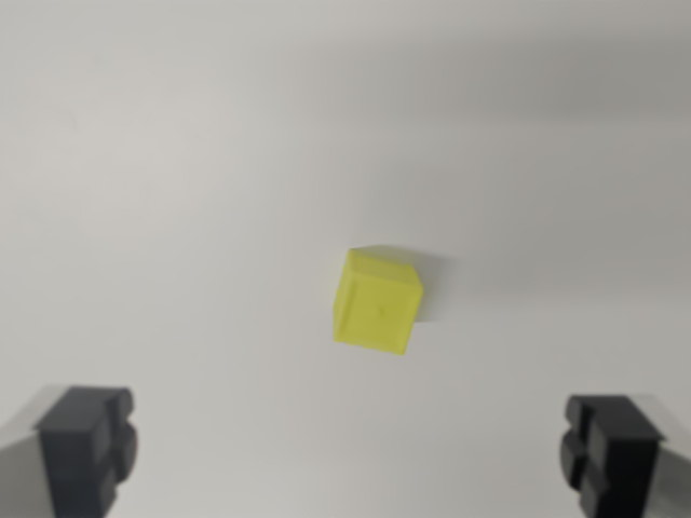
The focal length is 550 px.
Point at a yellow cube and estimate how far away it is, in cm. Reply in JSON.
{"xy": [380, 291], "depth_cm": 38.4}
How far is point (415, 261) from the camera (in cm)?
43.0
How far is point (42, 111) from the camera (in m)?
0.393
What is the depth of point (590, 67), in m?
0.389
